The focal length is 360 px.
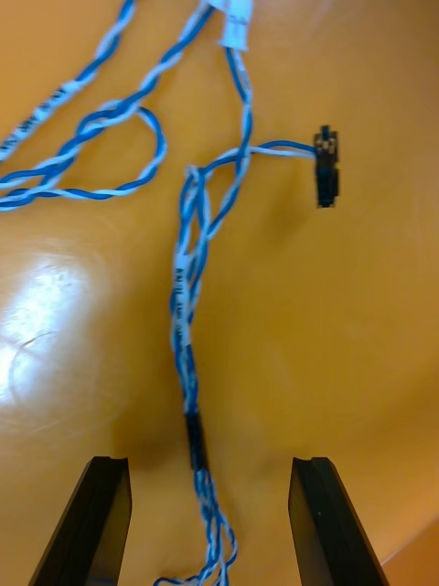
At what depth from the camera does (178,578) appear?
0.422 feet

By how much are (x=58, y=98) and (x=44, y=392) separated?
0.074 metres

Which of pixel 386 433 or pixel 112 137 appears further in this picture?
pixel 386 433

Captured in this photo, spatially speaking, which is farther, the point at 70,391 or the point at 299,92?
the point at 70,391

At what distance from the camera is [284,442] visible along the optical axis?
0.111 meters

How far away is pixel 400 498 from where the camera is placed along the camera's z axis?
12.1 cm

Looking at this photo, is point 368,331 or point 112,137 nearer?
point 112,137

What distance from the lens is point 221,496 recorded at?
116mm

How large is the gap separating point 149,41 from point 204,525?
13.8 centimetres

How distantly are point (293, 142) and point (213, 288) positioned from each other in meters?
0.039

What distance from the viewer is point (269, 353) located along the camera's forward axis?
0.326 feet

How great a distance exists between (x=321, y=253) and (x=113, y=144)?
0.182 ft

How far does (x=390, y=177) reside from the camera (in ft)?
0.282

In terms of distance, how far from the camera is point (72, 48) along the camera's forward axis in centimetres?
7.3

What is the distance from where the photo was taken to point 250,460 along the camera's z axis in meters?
0.112

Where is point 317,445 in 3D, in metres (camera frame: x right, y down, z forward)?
(0.033, 0.047, 0.112)

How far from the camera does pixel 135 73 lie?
0.245ft

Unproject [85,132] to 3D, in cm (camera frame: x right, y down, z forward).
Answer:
(-2.6, -3.3, 7.3)

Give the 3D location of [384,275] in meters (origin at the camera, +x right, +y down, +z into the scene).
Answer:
(0.045, -0.005, 0.094)

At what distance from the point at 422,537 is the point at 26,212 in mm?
164
